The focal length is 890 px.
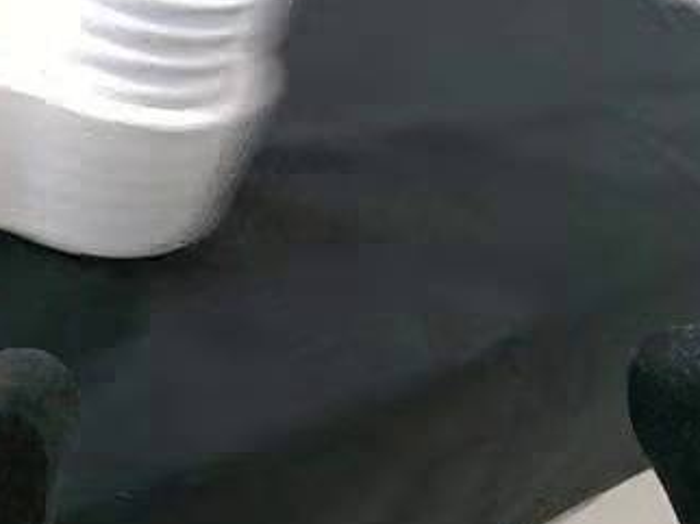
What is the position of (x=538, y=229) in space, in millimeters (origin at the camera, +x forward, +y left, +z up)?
(299, -62, 11)

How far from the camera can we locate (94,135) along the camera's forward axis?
189 millimetres

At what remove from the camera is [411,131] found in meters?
0.316

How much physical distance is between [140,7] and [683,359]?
12.6cm

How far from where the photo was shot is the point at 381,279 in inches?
9.74

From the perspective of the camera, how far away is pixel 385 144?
301 mm

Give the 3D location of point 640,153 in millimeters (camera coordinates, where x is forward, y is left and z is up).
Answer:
(374, -119, 45)

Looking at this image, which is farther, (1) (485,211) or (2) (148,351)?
(1) (485,211)

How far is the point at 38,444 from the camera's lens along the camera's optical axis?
86 millimetres

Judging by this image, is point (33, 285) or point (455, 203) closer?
point (33, 285)

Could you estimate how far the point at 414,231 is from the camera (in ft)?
0.886

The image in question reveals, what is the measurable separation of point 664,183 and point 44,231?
252 mm

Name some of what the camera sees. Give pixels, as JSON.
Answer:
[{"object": "screw threads", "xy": [164, 53]}]

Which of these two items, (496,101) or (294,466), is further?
(496,101)

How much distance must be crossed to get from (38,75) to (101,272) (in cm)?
4.9

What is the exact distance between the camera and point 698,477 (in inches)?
3.53

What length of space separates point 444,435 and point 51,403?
0.165 m

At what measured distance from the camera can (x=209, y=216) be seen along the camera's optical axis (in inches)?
9.09
